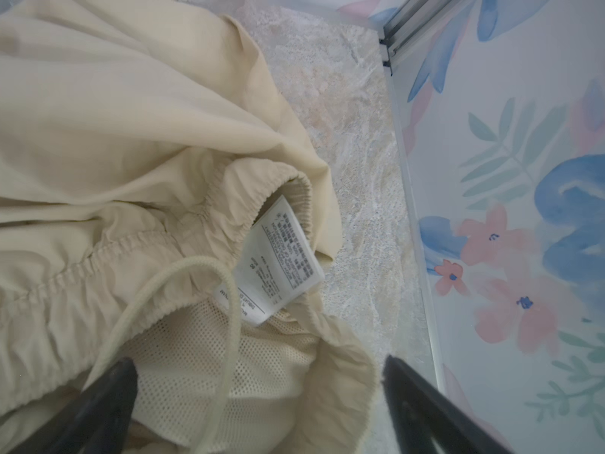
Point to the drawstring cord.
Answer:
(232, 322)

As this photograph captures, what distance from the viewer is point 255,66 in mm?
169

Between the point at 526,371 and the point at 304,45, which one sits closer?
the point at 304,45

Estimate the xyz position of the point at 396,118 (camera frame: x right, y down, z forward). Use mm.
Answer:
(116, -131, 351)

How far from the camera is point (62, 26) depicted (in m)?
0.116

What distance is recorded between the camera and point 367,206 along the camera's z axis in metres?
0.286

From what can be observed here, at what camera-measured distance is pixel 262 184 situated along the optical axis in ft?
0.377

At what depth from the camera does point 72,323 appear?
84 mm

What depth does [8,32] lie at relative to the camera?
100mm

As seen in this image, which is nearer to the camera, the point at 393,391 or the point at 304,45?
the point at 393,391

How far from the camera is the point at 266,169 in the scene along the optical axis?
0.389 feet

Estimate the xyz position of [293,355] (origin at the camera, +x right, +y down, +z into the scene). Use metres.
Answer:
(-0.007, 0.068, 0.145)

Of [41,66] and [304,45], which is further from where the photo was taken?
[304,45]

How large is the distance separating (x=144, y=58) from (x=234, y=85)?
6.7 centimetres

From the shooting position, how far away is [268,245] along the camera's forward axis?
132 millimetres

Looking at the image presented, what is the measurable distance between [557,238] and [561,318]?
0.228 feet

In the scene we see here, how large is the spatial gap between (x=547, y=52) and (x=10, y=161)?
0.404m

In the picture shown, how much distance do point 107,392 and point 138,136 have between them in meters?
0.090

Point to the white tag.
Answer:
(278, 255)
